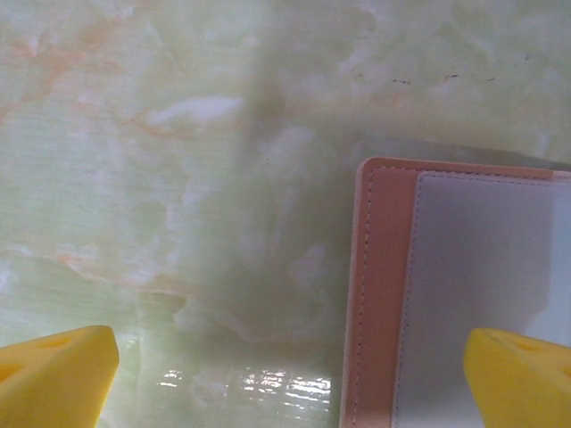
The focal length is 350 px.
The distance of the surface at (308, 402) from the surface at (221, 186) is about 8 centimetres.
As the crow flies, the surface at (459, 225) to the surface at (411, 191) is 2 centimetres.
The surface at (459, 225) sits 10 centimetres from the camera.
